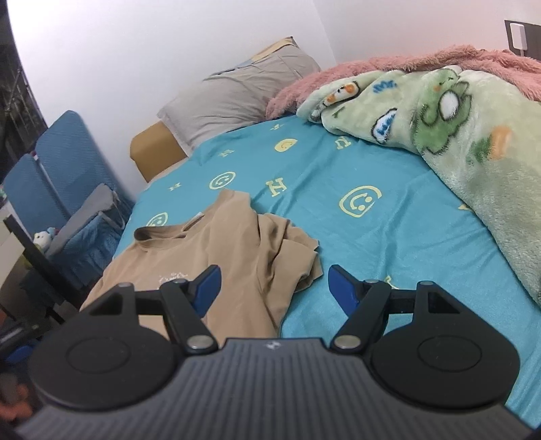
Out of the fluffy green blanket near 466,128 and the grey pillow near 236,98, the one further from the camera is the grey pillow.
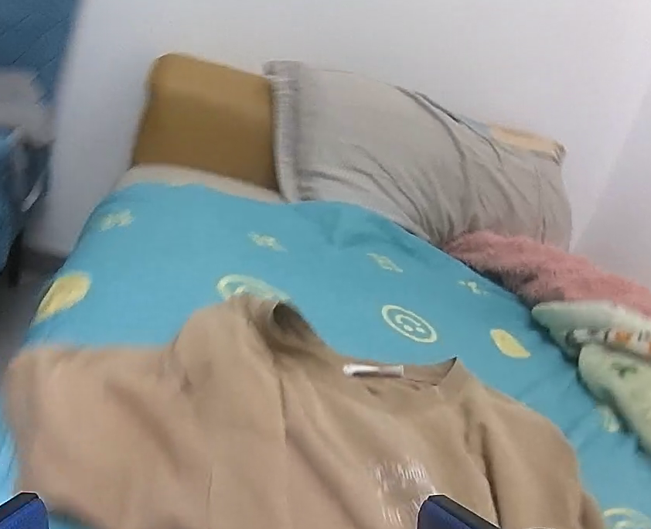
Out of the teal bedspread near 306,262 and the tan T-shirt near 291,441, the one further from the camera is the teal bedspread.
